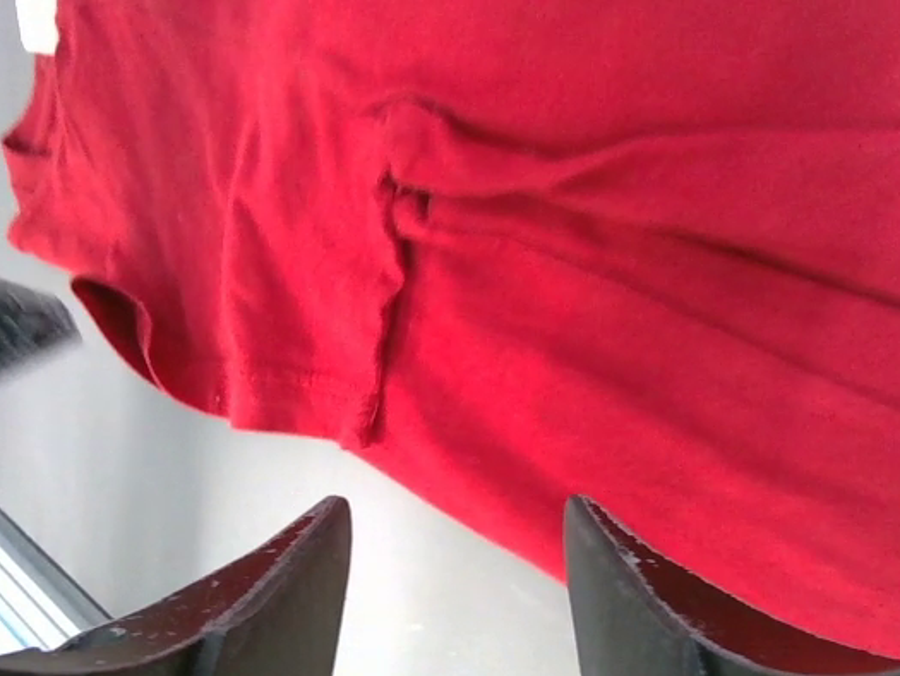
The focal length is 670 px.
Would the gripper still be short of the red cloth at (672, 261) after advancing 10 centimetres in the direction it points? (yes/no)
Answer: No.
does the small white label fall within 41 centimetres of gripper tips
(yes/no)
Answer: Yes.
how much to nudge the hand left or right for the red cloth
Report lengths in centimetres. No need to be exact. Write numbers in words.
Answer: Right: six centimetres.
